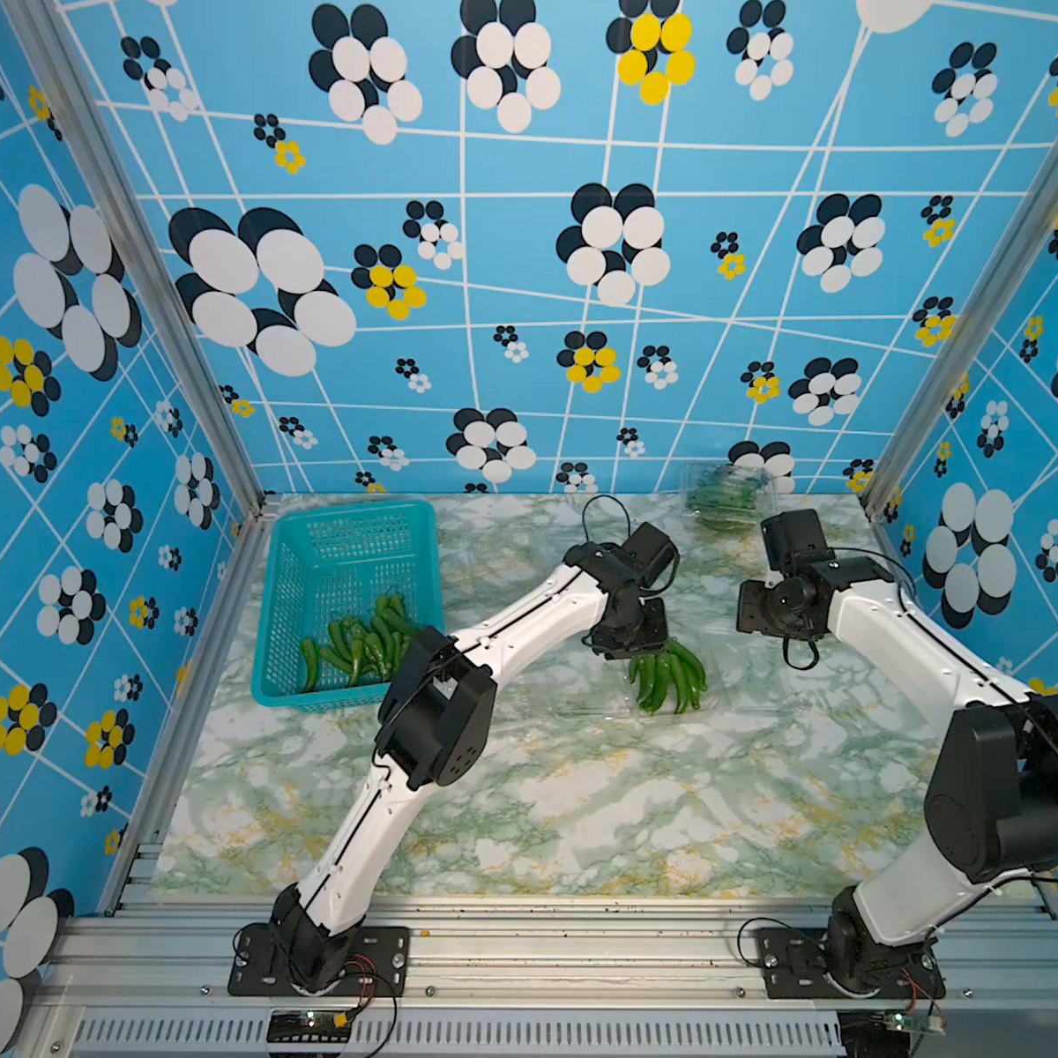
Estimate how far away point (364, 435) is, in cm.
117.2
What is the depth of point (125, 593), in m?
0.887
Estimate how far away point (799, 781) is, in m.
0.887
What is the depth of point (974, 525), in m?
1.002
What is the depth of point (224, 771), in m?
0.906
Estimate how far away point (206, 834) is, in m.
0.847
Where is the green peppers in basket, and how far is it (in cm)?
(370, 645), 96.9 cm
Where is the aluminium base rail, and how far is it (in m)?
(495, 972), 0.750 m
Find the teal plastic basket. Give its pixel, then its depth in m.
(344, 582), 1.112 m
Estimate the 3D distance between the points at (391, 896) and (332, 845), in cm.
21.6
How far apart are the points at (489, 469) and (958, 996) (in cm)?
99.7
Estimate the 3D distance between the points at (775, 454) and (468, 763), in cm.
86.8
